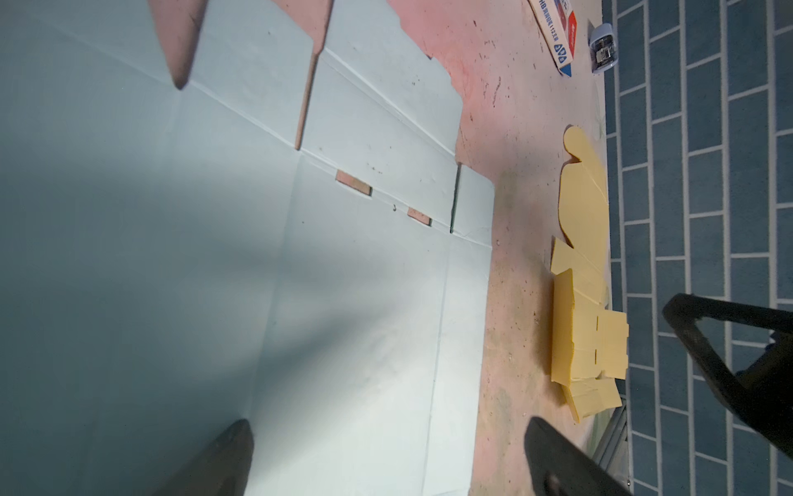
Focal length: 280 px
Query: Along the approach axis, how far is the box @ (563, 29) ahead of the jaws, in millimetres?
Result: 288 millimetres along the approach axis.
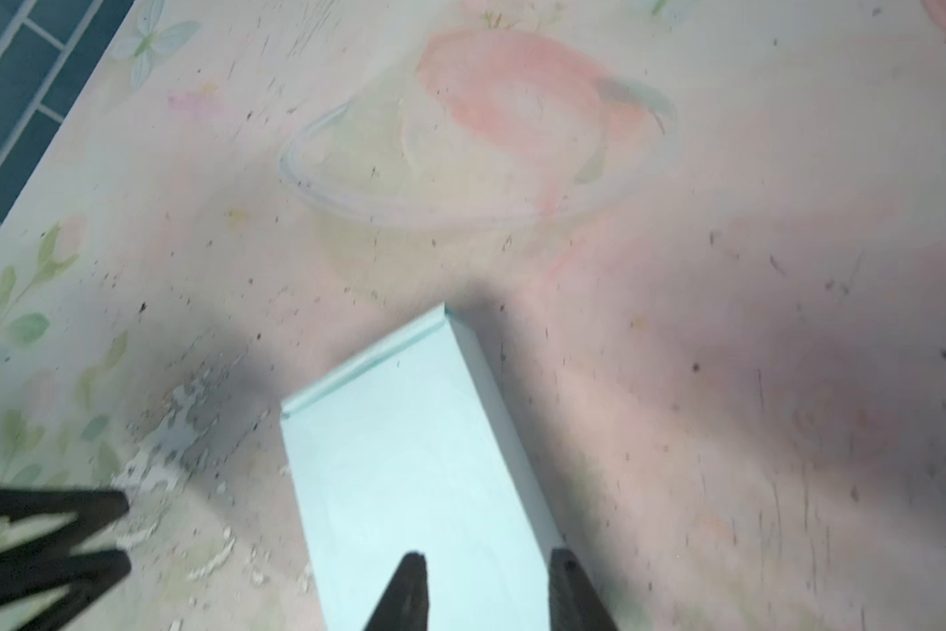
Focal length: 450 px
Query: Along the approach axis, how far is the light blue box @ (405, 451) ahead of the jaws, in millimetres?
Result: 99 millimetres along the approach axis.
